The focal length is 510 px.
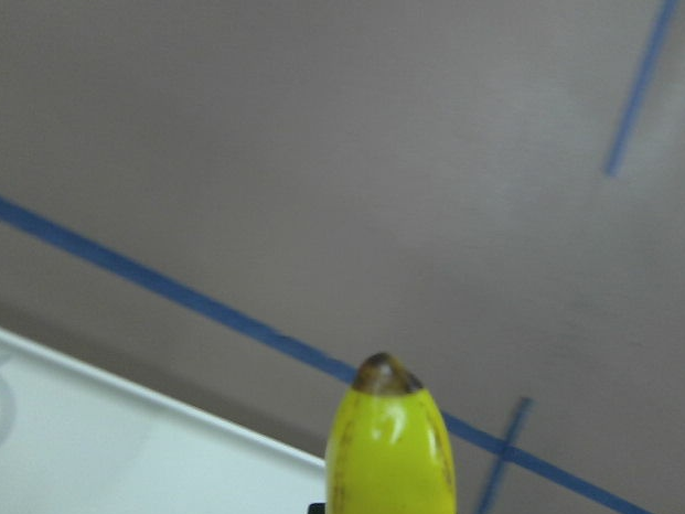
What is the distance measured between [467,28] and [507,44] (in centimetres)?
2.5

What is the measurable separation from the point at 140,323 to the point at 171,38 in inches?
4.94

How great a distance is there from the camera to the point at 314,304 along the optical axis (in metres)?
0.245

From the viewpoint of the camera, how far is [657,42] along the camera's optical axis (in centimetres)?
30.6

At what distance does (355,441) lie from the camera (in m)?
0.131

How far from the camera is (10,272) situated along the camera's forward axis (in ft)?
0.680

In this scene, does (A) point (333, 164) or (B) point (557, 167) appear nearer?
(A) point (333, 164)

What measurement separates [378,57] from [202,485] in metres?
0.215

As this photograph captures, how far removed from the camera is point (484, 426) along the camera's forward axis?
0.897 feet

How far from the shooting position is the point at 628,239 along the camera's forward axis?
0.986 ft

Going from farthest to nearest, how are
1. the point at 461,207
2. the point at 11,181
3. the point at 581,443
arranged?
the point at 581,443, the point at 461,207, the point at 11,181

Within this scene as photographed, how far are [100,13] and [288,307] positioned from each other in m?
0.150

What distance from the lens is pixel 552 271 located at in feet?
0.935

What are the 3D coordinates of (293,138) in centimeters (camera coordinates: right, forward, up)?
(-2.3, 24.2, 5.6)

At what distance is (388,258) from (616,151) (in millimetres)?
155

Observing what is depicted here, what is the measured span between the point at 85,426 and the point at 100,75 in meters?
0.147

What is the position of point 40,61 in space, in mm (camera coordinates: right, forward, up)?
(-124, 211, 80)

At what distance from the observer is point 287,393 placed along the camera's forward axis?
24.0 cm

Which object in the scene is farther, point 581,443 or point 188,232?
point 581,443

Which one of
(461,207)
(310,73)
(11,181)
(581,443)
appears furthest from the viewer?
(581,443)

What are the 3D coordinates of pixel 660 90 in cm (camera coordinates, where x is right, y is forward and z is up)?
(19.1, 30.6, 10.0)

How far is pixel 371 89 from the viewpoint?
253 millimetres

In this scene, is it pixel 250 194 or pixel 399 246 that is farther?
pixel 399 246
